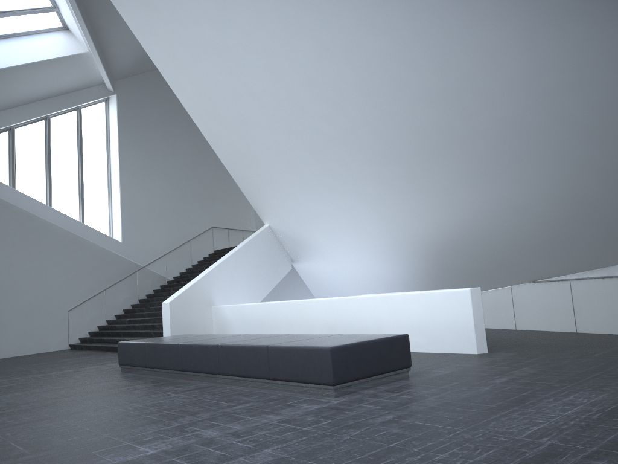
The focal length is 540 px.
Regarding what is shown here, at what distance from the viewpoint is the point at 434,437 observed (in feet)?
13.7

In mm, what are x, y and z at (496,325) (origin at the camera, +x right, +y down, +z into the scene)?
(4708, 2343, 13446)

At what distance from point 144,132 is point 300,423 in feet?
63.1

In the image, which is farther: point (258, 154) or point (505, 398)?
point (258, 154)

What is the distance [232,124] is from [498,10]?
8295 mm

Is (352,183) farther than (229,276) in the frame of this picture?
No

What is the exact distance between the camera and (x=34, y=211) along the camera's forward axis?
17488 millimetres

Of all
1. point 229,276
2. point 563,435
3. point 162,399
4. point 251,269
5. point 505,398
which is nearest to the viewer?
point 563,435

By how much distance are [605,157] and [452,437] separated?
6144 mm

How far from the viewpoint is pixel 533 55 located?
7635mm

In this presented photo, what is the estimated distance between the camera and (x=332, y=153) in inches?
498

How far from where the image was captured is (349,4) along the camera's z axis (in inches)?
346

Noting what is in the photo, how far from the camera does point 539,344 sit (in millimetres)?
9651

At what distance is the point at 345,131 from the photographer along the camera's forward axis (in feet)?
38.3

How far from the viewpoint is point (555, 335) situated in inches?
427

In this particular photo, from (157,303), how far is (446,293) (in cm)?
1230

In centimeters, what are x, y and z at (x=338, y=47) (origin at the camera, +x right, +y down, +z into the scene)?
(54, -335, 971)

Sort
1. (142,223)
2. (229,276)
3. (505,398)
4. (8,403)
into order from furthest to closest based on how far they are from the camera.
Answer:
(142,223) > (229,276) > (8,403) > (505,398)

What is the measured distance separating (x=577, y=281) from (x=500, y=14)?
6161 mm

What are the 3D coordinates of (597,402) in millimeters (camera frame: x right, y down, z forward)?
(2653, 1561, 4917)

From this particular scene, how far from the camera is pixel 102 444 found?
15.5 feet

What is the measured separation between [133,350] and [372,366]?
5.14 meters

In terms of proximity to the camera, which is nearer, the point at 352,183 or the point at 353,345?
the point at 353,345
